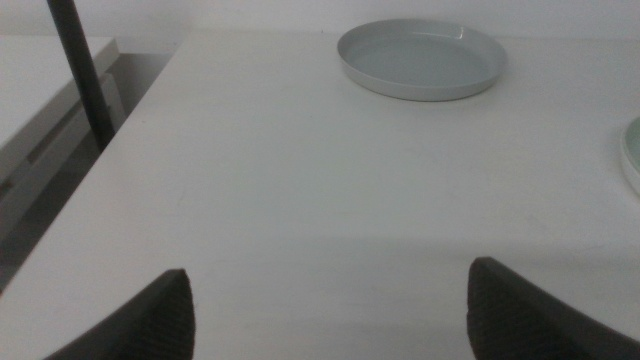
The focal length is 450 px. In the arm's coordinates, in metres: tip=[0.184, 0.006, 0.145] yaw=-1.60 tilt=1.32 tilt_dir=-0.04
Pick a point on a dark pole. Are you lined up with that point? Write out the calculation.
Dark pole: pixel (78, 54)
Where the gripper would land if lowered vertically: below the image
Gap right in the image ≈ -0.196 m
Gap up in the image ≈ 0.286 m
Image right, in the arm's axes = (cos(yaw), sin(yaw)) = (cos(-1.60), sin(-1.60)) = (-0.029, -1.000)
Image up, in the arm's axes = (-sin(yaw), cos(yaw)) = (1.000, -0.029)
Move = gap right × image right + gap up × image up = -0.196 × (-0.029, -1.000) + 0.286 × (1.000, -0.029) = (0.292, 0.188) m
New position = tip + move = (0.184, 0.006) + (0.292, 0.188) = (0.476, 0.194) m
Length of the move = √(0.292² + 0.188²) = 0.347 m
Lined up (within 0.02 m)? 0.347 ≥ 0.02, so no
